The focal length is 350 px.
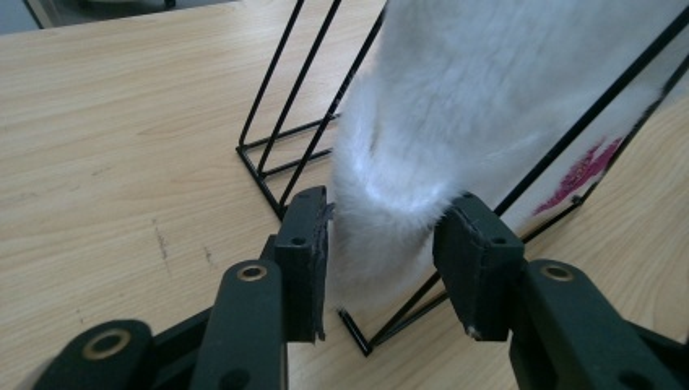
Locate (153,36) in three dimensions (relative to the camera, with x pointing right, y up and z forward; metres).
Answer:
(-0.182, 0.151, 0.334)

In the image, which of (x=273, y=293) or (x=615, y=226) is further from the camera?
(x=615, y=226)

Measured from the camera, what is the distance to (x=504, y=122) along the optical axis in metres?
0.111

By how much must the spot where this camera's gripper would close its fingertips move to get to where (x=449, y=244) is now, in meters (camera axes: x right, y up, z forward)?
(0.018, -0.005, -0.021)

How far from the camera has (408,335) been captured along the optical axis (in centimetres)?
18.2

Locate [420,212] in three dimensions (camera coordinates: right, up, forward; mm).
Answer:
(20, -5, 96)

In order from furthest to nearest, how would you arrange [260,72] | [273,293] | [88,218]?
1. [260,72]
2. [88,218]
3. [273,293]

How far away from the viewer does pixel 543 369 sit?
0.212 feet

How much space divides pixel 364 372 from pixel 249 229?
0.102 m

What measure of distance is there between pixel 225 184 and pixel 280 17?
0.799 ft

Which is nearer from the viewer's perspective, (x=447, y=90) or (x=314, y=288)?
(x=314, y=288)

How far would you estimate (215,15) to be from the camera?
373 mm

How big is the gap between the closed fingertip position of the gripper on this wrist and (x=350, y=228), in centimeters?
1.4

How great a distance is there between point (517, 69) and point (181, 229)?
0.188 metres

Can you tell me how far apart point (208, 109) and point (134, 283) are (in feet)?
0.478

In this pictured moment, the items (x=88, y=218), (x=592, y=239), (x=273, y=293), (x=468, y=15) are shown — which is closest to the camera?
(x=273, y=293)

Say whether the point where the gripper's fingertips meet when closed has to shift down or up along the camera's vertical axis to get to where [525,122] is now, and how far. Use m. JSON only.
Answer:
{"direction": "up", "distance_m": 0.031}

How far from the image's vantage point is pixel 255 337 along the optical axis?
2.14 inches

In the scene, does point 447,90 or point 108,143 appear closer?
point 447,90

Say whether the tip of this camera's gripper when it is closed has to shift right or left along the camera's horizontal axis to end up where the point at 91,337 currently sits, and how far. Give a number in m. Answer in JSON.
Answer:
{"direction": "left", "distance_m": 0.051}

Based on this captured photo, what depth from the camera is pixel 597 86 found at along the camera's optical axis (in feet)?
0.341

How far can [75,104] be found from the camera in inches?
10.33

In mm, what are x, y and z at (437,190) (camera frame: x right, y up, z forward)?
(25, 1, 96)

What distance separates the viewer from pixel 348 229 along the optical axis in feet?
0.338

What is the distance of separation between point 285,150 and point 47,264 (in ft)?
0.494

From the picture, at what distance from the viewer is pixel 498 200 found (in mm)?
118

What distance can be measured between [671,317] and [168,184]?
12.28 inches
